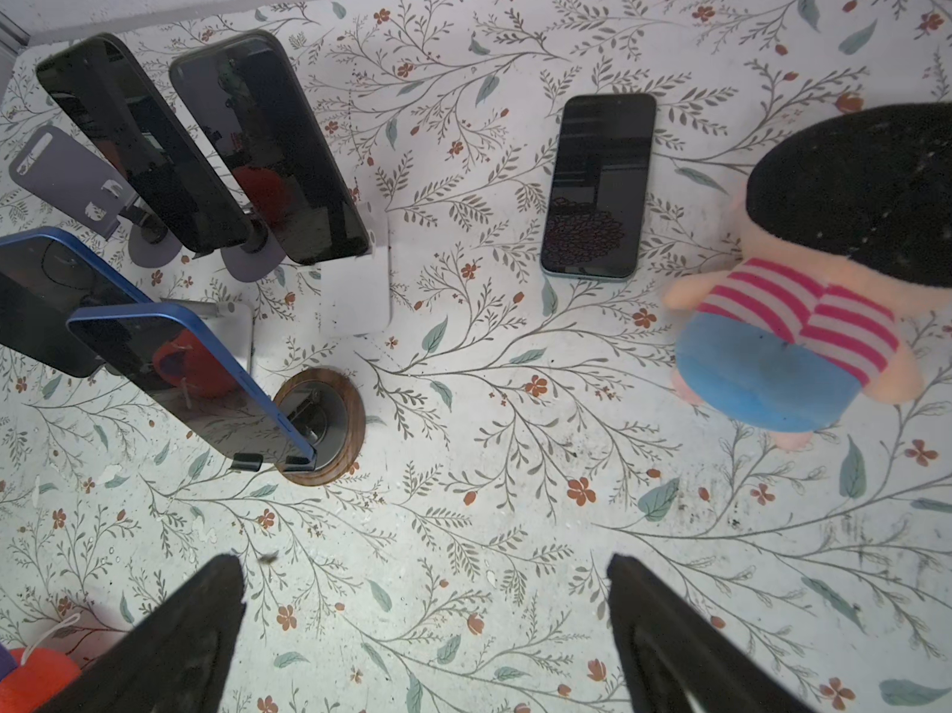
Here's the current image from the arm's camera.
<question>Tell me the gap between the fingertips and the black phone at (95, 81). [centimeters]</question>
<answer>Roughly 34.5 cm</answer>
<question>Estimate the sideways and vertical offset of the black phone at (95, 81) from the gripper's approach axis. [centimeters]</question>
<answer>21.1 cm to the left; 11.5 cm up</answer>
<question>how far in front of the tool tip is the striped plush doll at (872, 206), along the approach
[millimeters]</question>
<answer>Roughly 138 mm</answer>
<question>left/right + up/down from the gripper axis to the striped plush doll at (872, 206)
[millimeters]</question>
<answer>218 mm to the right; 58 mm up</answer>
